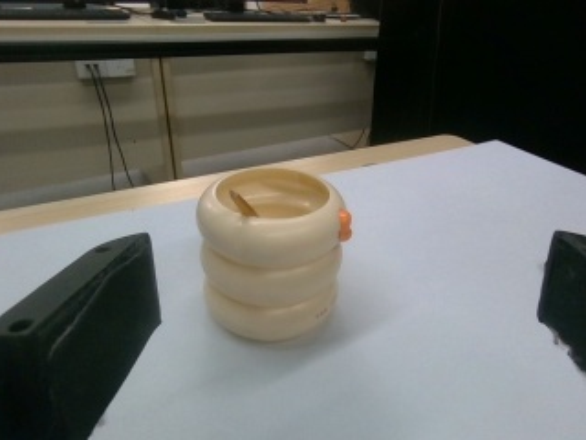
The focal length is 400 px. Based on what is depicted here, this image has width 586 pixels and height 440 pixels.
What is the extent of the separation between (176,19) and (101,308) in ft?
5.311

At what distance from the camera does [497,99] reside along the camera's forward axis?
1.246 m

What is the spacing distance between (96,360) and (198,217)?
0.196 m

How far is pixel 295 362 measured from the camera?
26.8 cm

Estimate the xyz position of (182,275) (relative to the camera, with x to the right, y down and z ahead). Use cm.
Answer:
(-9.4, 4.8, 34.1)

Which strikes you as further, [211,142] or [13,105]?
[211,142]

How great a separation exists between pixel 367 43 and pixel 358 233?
1.099 metres

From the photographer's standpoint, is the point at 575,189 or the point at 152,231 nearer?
the point at 152,231

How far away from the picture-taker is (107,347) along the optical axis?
0.068 meters

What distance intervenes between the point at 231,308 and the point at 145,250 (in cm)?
19.9

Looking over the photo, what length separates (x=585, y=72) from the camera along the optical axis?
98.2cm

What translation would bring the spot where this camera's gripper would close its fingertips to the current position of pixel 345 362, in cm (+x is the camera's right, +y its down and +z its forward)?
(2.1, 9.0, 15.7)

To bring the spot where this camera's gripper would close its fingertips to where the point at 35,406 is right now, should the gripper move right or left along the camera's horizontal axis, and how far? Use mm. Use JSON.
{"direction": "left", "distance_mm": 50}

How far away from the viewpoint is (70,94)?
1.255 meters

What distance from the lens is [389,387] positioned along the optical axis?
25.3 cm

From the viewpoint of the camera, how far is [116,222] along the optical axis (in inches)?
16.00

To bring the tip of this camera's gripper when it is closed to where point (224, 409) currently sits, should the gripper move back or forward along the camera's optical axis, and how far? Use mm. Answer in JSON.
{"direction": "forward", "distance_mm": 126}

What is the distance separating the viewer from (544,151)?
3.705ft

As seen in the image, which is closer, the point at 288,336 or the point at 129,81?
the point at 288,336

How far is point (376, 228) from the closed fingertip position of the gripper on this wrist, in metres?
0.314

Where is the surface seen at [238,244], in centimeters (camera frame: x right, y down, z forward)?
(-3.2, 1.5, 23.9)

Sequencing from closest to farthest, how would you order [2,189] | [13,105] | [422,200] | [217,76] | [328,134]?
1. [422,200]
2. [13,105]
3. [2,189]
4. [217,76]
5. [328,134]

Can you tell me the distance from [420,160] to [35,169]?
4.097 feet

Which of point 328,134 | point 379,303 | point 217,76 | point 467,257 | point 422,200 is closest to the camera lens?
point 379,303

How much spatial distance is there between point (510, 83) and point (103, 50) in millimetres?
1140

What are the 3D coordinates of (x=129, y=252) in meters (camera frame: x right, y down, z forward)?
(-0.031, 0.006, 0.076)

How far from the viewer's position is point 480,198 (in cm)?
48.5
